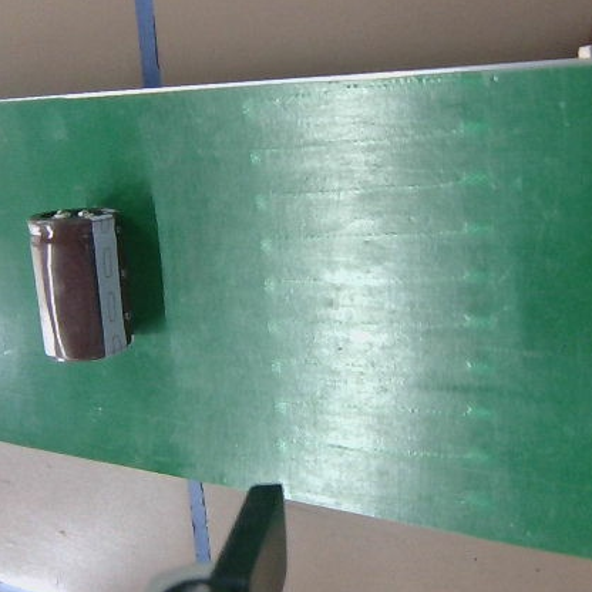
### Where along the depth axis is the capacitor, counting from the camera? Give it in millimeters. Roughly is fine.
235 mm.

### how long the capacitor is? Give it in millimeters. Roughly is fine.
56 mm.

